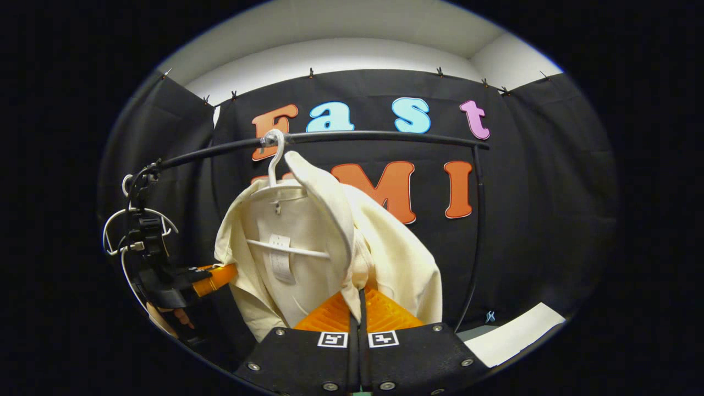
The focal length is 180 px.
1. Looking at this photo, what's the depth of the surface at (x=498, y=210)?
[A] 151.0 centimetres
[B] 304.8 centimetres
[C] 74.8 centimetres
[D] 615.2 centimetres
[C]
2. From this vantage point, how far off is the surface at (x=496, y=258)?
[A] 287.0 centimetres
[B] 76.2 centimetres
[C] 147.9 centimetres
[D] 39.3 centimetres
[B]
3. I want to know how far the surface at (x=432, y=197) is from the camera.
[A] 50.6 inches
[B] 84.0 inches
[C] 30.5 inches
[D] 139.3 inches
[C]
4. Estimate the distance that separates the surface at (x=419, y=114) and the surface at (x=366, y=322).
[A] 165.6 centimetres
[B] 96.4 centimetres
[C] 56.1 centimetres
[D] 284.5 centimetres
[B]
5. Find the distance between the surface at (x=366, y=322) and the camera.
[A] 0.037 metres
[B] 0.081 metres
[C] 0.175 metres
[B]
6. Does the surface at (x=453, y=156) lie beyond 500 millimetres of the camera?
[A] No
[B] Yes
[B]
